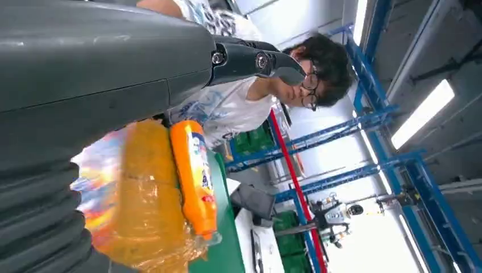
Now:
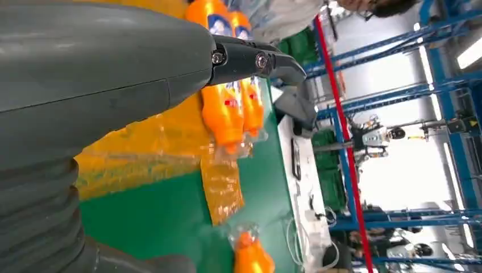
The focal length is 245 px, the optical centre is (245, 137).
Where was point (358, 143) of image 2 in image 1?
[322, 222]
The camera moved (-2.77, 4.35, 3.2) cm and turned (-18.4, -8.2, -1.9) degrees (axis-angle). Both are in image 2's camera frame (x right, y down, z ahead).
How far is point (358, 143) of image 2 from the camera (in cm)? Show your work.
Match in image 1: (322, 222)
Lens distortion: small
Without the rotation = (322, 222) rotated by (18.4, 8.2, 1.9) degrees = (355, 145)
Parallax in x = 355 - 358 = -3 px, too small to triangulate
Depth by eye ≈ 328.1 cm
